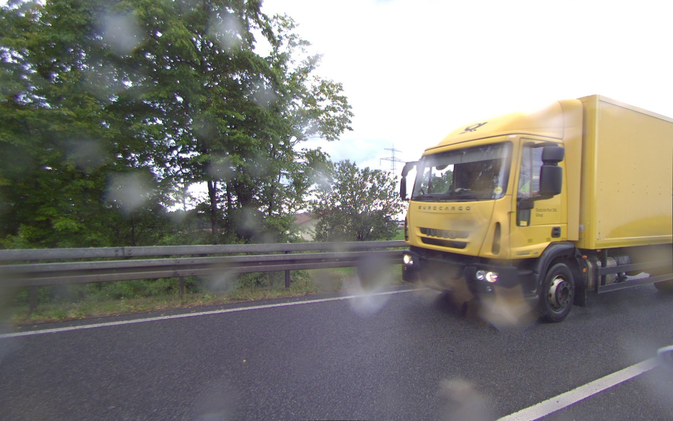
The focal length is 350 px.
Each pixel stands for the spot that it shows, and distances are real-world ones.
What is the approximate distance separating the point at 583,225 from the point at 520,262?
1.27 metres

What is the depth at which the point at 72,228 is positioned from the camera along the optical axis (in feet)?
25.0

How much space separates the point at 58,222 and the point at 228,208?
3797mm

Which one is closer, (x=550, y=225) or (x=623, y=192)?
(x=550, y=225)

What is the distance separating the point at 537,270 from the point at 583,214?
1.33m

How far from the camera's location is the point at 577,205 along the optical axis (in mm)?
5398

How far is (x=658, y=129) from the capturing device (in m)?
6.25

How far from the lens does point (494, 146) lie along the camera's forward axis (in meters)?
6.01

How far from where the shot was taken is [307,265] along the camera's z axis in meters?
6.99

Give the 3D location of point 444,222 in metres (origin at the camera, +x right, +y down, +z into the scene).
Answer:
(2.06, 0.18, 6.74)

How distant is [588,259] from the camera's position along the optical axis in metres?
5.16

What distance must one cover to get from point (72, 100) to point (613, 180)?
33.2 feet

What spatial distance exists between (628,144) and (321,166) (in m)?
8.32

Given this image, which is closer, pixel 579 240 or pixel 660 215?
pixel 579 240

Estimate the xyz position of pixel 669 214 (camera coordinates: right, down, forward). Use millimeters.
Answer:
(6198, 31, 6481)

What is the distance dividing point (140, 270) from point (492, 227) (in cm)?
572

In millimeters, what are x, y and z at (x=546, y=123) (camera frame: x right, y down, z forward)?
(3405, -1410, 5666)

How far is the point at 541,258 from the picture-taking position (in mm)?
5178

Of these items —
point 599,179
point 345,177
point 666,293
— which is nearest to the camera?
point 599,179

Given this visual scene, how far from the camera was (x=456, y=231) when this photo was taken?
6322 millimetres

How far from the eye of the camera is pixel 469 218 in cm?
598

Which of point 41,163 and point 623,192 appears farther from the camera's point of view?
point 41,163

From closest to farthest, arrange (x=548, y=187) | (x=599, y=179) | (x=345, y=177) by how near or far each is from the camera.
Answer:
1. (x=548, y=187)
2. (x=599, y=179)
3. (x=345, y=177)
